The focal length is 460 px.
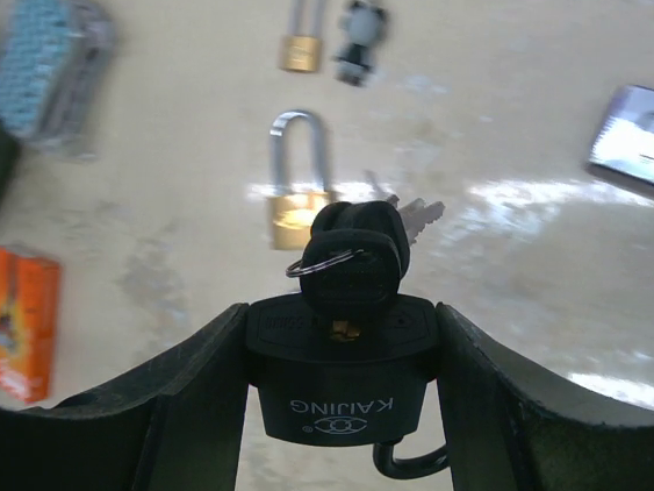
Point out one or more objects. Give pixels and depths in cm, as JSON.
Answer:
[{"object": "black-headed key", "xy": [358, 243], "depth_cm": 11.6}, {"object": "black padlock", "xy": [340, 386], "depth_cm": 12.0}]

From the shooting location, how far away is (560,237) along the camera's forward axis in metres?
0.299

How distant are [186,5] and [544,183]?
36.3 cm

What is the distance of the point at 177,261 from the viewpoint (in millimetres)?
465

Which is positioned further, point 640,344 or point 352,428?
point 640,344

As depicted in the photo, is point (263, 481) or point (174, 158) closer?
point (263, 481)

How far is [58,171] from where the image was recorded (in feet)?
1.792

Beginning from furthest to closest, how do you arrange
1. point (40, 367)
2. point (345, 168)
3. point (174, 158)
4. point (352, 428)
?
point (40, 367) > point (174, 158) > point (345, 168) > point (352, 428)

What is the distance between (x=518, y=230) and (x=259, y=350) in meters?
0.244

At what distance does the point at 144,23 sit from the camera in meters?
0.469

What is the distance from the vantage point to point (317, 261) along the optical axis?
0.117 meters

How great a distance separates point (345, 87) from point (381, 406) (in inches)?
11.68

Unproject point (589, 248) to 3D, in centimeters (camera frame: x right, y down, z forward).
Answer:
(17.3, 0.2, 29.1)

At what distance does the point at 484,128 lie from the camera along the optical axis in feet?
1.047

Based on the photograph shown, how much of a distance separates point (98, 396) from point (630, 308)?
1.017 ft

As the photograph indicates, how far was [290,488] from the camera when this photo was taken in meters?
0.414

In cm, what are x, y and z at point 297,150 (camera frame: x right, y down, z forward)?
(-2.4, -8.0, 39.2)

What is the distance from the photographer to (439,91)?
333 millimetres
